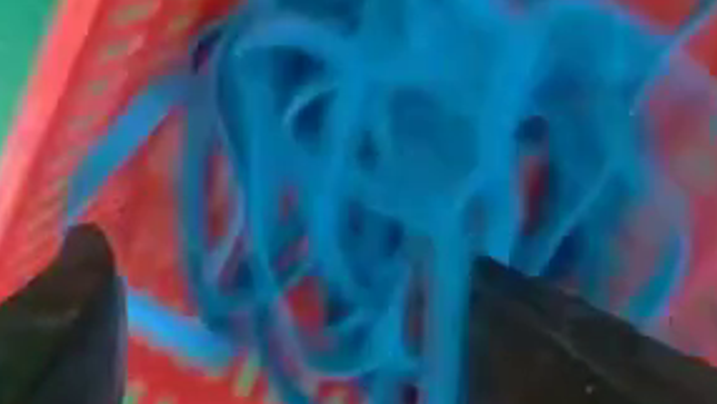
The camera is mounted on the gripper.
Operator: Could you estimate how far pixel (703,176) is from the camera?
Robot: 15.1 centimetres
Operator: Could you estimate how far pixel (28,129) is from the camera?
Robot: 11.2 centimetres
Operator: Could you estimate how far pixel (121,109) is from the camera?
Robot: 13.7 centimetres
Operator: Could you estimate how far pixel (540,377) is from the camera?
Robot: 8.1 centimetres
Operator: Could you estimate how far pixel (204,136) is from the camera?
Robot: 15.4 centimetres
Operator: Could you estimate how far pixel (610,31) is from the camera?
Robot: 14.0 centimetres
